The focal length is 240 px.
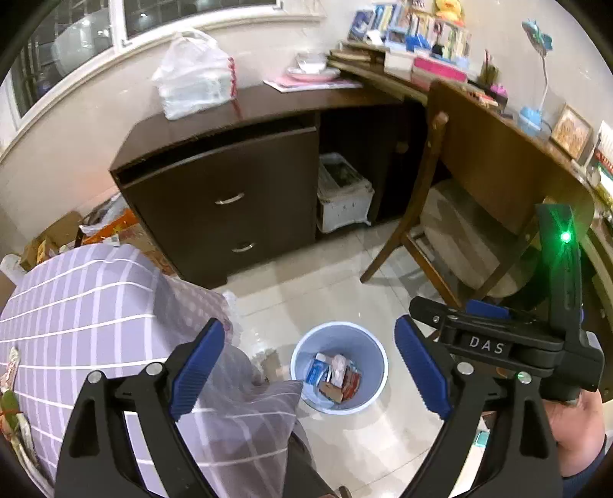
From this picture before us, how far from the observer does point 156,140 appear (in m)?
0.47

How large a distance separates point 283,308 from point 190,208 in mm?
501

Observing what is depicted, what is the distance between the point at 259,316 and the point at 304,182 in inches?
20.36

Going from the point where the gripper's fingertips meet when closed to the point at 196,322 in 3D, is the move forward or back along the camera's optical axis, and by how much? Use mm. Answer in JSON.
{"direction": "forward", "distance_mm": 184}

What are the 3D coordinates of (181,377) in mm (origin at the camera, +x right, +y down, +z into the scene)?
(-46, 44, 68)

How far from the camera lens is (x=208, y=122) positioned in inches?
19.88

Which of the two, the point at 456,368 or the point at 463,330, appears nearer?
the point at 456,368

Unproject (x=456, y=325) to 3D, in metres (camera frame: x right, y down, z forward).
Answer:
(0.081, 0.038, 0.107)

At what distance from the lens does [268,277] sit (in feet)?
3.17

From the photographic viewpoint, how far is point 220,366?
0.21 meters

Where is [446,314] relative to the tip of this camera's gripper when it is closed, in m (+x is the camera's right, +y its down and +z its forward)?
(0.091, 0.003, 0.002)

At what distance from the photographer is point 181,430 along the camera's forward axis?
0.338 feet

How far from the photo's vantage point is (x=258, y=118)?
505 mm

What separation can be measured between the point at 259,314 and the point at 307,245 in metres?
0.35

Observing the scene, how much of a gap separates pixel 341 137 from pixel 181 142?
0.79 meters

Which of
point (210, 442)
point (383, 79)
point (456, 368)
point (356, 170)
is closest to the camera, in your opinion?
point (456, 368)

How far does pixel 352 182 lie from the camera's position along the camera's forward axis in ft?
3.10

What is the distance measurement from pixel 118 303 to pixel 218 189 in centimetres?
51.4

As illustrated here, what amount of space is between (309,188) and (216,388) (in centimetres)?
67.1

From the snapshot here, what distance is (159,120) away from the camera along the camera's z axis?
22.57 inches

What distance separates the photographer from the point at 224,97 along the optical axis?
1.907ft

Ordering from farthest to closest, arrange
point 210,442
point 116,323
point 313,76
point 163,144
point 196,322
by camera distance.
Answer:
point 313,76, point 163,144, point 196,322, point 116,323, point 210,442

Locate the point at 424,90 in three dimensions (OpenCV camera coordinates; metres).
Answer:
(0.286, -0.407, 0.420)

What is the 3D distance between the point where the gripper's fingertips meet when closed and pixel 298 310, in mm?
779

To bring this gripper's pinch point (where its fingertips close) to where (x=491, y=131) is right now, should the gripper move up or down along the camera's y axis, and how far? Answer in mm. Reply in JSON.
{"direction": "up", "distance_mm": 240}

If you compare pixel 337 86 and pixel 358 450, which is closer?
pixel 358 450

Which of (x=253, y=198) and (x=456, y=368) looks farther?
(x=253, y=198)
